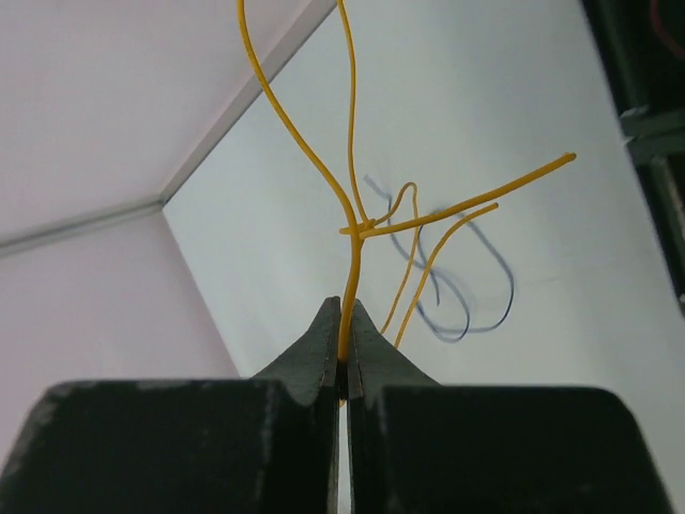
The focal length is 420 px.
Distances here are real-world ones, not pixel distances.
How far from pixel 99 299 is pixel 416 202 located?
0.707m

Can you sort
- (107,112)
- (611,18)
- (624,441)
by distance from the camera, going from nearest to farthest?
(624,441)
(611,18)
(107,112)

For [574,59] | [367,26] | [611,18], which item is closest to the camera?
[611,18]

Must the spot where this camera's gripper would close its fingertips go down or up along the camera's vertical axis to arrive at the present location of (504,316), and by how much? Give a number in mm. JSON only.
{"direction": "down", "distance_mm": 37}

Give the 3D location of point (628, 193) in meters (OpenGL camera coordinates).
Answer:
(0.197, 0.047, -0.289)

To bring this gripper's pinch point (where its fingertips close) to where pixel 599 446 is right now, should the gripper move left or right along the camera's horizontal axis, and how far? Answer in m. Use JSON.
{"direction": "right", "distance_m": 0.020}

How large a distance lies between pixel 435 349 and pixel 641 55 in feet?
1.083

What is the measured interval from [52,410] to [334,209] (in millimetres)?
482

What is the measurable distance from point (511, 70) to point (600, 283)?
0.584 ft

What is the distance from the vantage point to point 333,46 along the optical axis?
42.4cm

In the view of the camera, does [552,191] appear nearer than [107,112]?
Yes

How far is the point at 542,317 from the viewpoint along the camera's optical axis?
36.8cm

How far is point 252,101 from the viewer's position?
55.2 cm

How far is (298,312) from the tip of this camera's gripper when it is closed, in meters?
0.508

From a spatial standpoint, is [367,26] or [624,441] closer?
[624,441]

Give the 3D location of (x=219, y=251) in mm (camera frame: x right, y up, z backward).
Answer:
(-232, 16, -762)

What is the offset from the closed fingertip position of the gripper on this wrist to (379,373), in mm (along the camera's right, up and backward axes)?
(8, -6, 66)

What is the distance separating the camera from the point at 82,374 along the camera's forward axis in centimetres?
78.0

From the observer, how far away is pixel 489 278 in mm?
392

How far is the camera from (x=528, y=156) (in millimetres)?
329

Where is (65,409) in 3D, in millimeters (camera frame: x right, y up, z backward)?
(-22, -12, -33)

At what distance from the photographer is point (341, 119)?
0.451 metres

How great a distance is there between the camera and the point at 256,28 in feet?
1.433

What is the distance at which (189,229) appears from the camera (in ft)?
2.695

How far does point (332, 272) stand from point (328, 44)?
26.9 cm

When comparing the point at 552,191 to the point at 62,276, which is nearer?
the point at 552,191

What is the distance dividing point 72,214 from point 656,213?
34.11 inches
